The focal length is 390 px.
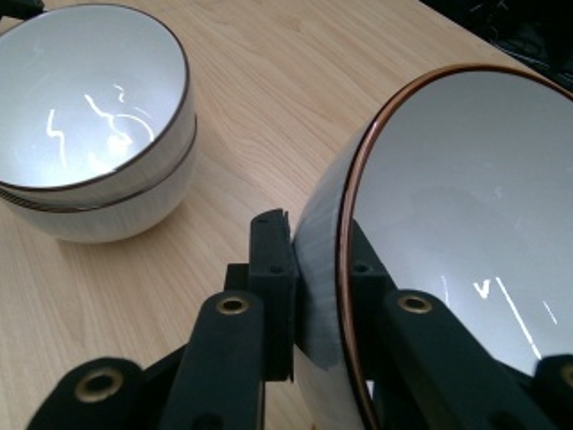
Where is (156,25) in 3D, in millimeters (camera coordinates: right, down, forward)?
(-67, -98, 198)

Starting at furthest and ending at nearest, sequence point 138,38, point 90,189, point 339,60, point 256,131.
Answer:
point 339,60, point 256,131, point 138,38, point 90,189

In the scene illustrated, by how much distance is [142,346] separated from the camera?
0.203 metres

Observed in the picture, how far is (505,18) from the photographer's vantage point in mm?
1721

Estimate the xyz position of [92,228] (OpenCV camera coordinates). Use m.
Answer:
(-0.098, 0.007, 0.191)

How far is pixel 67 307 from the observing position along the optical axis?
210 mm

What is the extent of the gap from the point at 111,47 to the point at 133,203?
0.085 meters

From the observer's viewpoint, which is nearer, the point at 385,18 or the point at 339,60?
the point at 339,60

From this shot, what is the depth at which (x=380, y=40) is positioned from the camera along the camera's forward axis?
42.2cm

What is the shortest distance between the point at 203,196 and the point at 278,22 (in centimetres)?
25.5

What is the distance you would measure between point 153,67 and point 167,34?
0.018 meters

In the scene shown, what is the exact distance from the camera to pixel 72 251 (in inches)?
9.07

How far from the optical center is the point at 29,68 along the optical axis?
19.3cm

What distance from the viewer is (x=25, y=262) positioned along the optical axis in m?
0.223

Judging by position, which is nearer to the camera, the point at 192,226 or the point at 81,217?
the point at 81,217

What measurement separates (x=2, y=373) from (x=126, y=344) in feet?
0.196

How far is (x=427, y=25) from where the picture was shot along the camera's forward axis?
45.3cm
